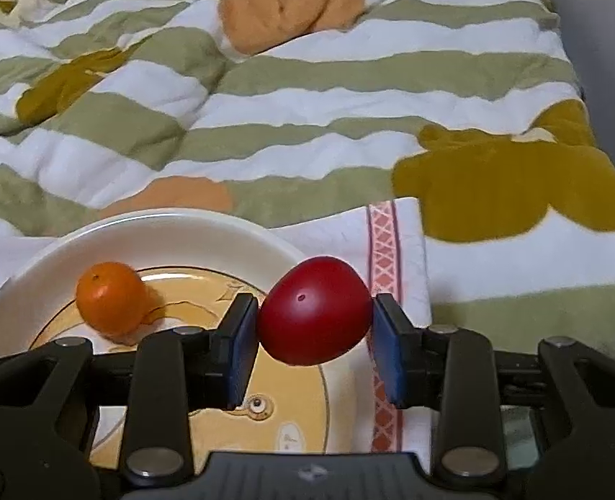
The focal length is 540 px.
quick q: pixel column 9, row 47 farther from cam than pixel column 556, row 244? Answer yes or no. Yes.
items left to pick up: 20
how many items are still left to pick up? 20 items
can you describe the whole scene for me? a black two-fingered gripper is holding a shiny dark red, tomato-like object above a plate with a yellow cartoon-like design. a small orange fruit or vegetable sits on the plate, which rests on a white cloth with a red patterned stripe. underneath is a rumpled bedspread with green and white stripes and mustard and orange shapes.
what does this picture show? a robot-style gripper holding a round red object over a decorated plate on a striped bedspread.
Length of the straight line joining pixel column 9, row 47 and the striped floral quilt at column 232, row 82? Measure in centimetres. 41.0
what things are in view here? gripper, red tomato-like object, small orange fruit or vegetable, plate, white cloth, striped bedspread
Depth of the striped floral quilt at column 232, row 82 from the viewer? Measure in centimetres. 68.8
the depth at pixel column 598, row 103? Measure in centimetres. 84.4
